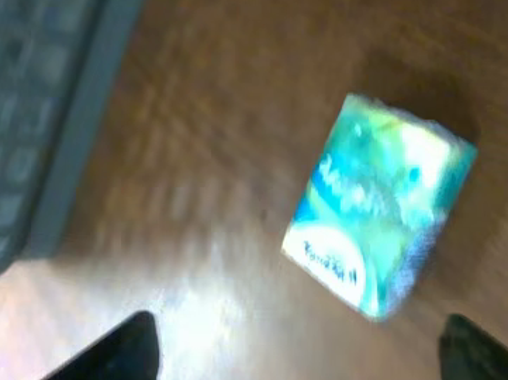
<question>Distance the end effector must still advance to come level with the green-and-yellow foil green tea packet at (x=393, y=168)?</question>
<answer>Roughly 0.090 m.</answer>
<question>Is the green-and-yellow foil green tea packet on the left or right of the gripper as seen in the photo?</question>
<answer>For the green-and-yellow foil green tea packet, it's right.</answer>
